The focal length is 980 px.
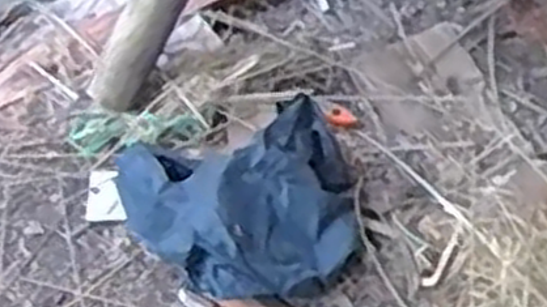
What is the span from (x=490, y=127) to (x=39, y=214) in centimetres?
51.0

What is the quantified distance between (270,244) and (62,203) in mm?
246

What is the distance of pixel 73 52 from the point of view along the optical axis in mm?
1149

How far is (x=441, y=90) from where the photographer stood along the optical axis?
1.144m

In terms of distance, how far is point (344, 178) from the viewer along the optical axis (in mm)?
1033

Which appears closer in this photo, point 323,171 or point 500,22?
point 323,171

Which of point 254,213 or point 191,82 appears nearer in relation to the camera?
point 254,213

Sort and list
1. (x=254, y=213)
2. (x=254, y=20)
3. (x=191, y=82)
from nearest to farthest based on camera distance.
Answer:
(x=254, y=213) < (x=191, y=82) < (x=254, y=20)

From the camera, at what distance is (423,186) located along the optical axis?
1.063 meters

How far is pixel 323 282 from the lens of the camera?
0.963m

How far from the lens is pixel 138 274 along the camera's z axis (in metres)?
0.995

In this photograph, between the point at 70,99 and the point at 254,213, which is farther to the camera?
the point at 70,99

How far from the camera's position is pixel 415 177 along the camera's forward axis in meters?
1.075

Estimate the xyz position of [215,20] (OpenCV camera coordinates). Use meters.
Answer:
(-0.069, -0.157, 1.164)

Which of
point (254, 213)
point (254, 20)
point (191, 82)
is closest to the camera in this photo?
point (254, 213)

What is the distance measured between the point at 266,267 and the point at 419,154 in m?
0.253

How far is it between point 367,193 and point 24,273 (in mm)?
368

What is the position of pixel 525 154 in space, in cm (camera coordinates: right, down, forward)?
(27.8, 0.2, 109.3)

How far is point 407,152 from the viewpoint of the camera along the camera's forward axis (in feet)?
3.590

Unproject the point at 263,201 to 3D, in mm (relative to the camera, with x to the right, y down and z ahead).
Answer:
(-10, 48, 980)

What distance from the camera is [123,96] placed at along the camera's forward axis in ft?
3.573

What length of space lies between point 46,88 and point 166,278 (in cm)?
28.4
